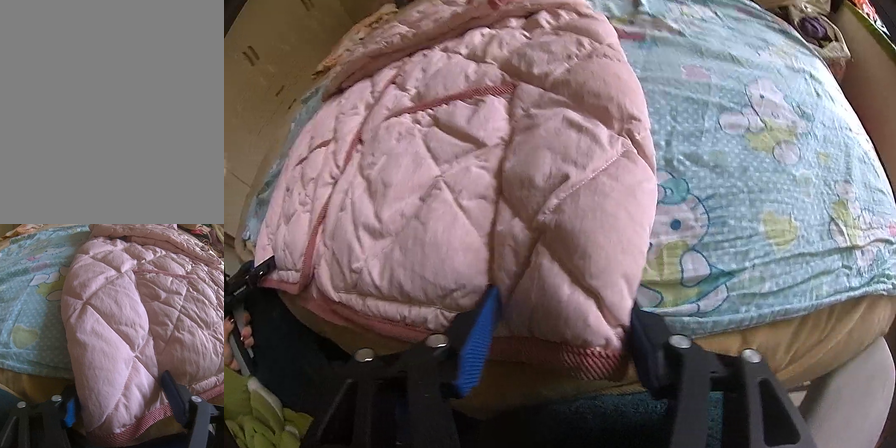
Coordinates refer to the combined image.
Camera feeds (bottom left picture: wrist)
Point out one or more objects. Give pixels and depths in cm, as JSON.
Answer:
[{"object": "large pink quilted jacket", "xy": [147, 308], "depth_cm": 13.6}]

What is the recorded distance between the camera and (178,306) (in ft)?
0.446

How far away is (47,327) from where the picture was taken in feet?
0.432

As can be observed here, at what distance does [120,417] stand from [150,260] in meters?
0.233

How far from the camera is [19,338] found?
11.8 centimetres

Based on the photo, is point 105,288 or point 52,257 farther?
point 52,257

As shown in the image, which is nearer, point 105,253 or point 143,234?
point 105,253

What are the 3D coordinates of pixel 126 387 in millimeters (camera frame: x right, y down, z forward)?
(10, 38, 91)

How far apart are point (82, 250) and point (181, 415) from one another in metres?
0.251

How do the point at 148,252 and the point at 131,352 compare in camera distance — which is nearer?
the point at 131,352

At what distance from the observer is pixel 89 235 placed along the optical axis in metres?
0.329

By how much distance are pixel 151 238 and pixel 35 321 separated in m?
0.321

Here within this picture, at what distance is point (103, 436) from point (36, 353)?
0.322 feet

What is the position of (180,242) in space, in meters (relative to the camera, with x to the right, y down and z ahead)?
(0.180, -0.266, 0.252)

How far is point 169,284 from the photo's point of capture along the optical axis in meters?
0.152

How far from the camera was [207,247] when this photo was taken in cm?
31.2

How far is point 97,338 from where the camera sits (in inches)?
3.79

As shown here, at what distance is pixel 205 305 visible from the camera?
14.2cm
